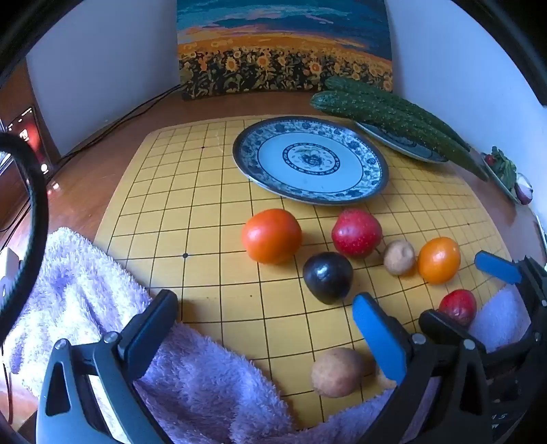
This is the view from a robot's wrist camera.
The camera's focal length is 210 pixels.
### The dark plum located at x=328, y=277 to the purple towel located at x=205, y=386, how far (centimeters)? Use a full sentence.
The distance from the dark plum located at x=328, y=277 to the purple towel located at x=205, y=386 is 8.1 cm.

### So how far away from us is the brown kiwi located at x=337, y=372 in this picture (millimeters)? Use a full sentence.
The range from the camera to the brown kiwi located at x=337, y=372 is 71 mm.

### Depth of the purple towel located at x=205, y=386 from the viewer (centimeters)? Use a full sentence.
In camera coordinates, the purple towel located at x=205, y=386 has a depth of 7.7 cm.

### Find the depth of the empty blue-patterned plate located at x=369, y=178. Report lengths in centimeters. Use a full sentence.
The camera sees the empty blue-patterned plate located at x=369, y=178 at a depth of 17.0 cm.

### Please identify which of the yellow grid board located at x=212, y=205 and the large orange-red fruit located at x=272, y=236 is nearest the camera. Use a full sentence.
Comparing how far the yellow grid board located at x=212, y=205 and the large orange-red fruit located at x=272, y=236 are from the camera, the nearer is the large orange-red fruit.

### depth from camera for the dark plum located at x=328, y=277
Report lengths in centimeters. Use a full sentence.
The range from the camera to the dark plum located at x=328, y=277 is 9.8 cm.

